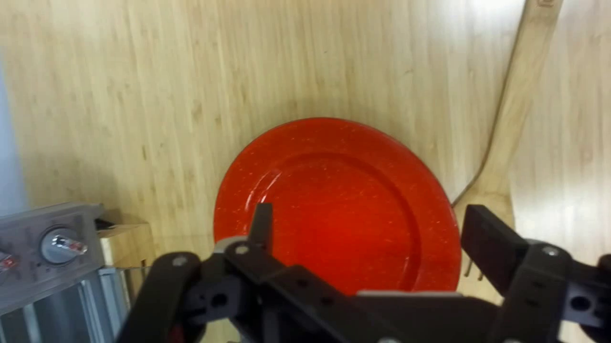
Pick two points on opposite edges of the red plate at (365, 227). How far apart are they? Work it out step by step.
Actual size ≈ 24.2 cm
Edges: (235, 160), (460, 252)
Size in pixels = √((460 − 235)² + (252 − 160)²) = 243 px
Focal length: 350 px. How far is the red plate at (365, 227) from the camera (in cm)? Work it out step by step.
Distance from the camera = focal length × actual size / size in pixels = 350 × 24.2 / 243 = 34.9 cm
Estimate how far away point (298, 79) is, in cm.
36.9
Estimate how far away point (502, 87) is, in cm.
30.9
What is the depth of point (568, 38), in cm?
28.8
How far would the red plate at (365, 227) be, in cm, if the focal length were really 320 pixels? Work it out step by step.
Distance from the camera = focal length × actual size / size in pixels = 320 × 24.2 / 243 = 31.9 cm
